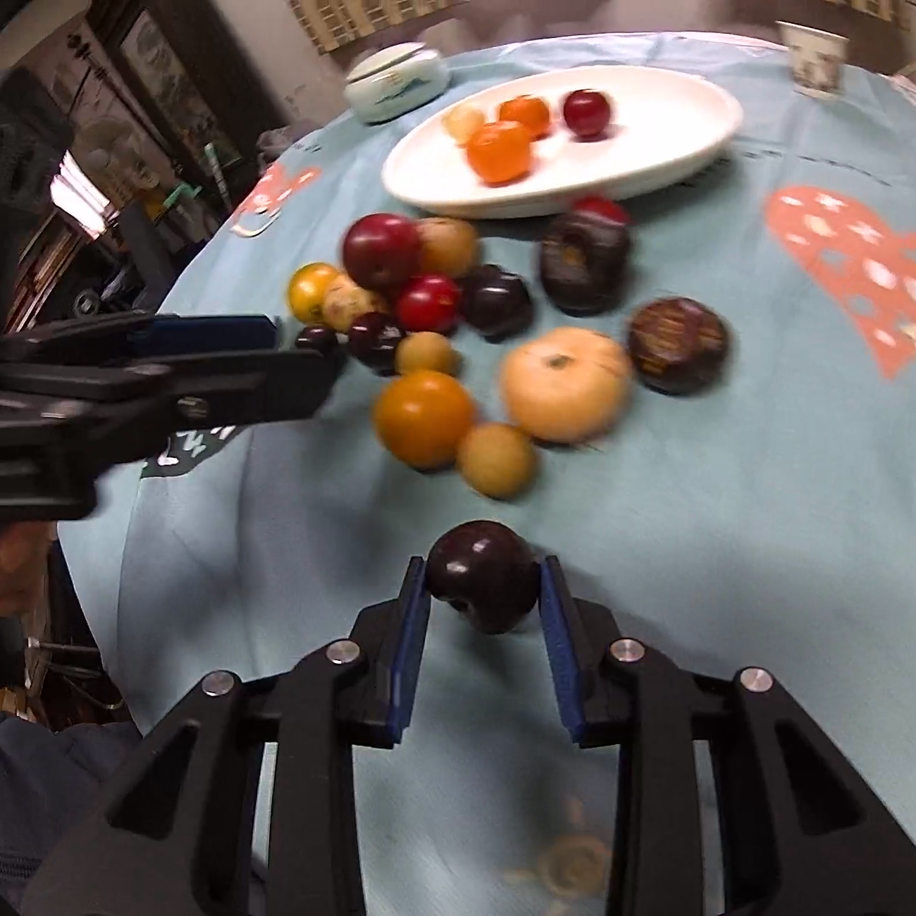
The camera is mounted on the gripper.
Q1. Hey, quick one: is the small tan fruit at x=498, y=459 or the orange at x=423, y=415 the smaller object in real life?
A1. small tan fruit

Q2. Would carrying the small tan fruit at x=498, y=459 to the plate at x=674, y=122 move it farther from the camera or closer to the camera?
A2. farther

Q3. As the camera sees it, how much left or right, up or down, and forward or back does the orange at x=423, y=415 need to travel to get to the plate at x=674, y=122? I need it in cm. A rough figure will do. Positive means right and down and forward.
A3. (16, -23, 7)

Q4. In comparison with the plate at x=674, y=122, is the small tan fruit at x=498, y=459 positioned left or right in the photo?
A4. left

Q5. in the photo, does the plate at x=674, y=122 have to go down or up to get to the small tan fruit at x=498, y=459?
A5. down

